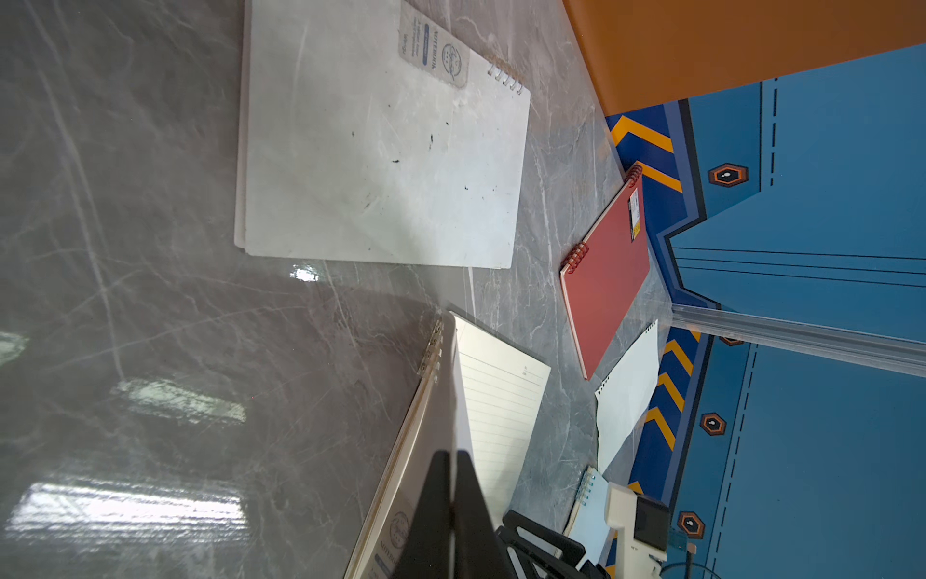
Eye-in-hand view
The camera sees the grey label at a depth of 0.218m.
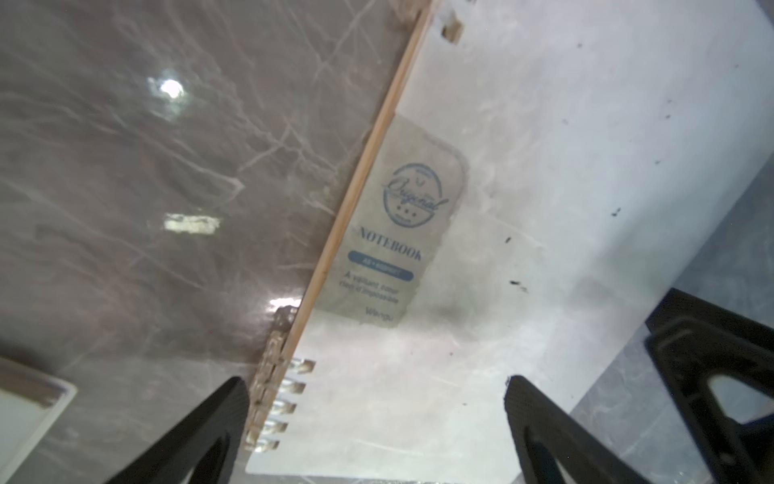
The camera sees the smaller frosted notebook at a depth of 0.097m.
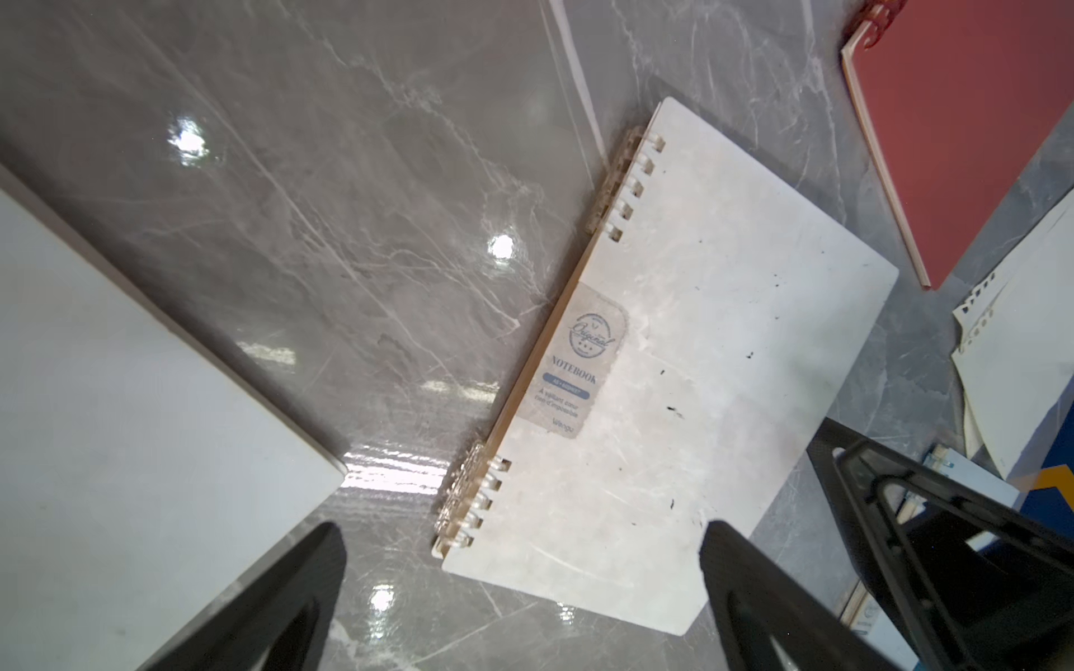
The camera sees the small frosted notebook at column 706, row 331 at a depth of 0.179m.
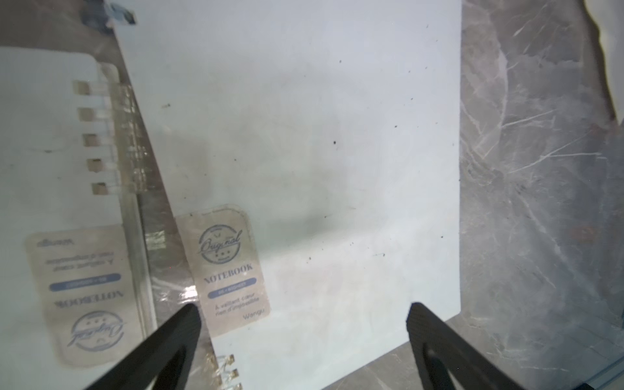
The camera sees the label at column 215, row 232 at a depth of 0.119m.
